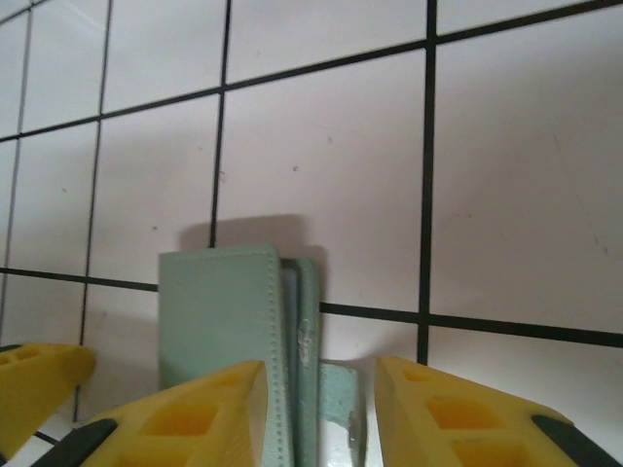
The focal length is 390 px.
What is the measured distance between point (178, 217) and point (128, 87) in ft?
0.30

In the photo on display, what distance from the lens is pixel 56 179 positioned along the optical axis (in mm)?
254

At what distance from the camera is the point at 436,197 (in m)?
0.13

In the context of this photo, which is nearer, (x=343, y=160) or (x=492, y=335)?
(x=492, y=335)

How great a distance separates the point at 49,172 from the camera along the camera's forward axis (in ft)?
0.85

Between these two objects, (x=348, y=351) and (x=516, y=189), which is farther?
(x=348, y=351)

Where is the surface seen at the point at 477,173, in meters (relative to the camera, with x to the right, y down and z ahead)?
(0.056, -0.021, 0.129)

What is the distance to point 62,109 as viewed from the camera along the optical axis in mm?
258

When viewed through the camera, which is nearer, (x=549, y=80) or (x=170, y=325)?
(x=549, y=80)

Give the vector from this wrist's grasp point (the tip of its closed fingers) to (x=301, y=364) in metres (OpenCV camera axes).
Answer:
(-0.006, 0.015, 0.058)

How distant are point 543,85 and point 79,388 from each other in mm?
273

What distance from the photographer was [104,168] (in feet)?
0.75

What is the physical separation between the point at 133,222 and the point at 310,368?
0.13 m

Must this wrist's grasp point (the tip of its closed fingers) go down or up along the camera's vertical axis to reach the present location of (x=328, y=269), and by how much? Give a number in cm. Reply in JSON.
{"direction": "up", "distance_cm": 2.2}

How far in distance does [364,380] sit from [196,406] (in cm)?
8.5

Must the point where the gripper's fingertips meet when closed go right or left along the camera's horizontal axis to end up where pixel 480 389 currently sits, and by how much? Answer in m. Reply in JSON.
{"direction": "right", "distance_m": 0.030}

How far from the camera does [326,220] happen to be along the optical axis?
0.15 meters

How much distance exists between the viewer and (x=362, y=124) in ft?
0.49

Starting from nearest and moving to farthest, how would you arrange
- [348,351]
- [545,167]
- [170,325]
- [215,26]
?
[545,167] < [348,351] < [170,325] < [215,26]

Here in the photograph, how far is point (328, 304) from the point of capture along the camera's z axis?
0.497 feet

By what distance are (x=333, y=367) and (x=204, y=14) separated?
185mm

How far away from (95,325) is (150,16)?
7.17 inches

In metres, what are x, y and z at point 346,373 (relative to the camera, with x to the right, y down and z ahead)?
(0.013, 0.051, 0.146)

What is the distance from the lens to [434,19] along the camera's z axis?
0.14m

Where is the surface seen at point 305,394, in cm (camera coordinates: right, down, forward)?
(-0.2, 6.2, 15.0)

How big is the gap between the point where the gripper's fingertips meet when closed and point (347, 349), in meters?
0.06

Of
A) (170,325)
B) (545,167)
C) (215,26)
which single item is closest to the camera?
(545,167)
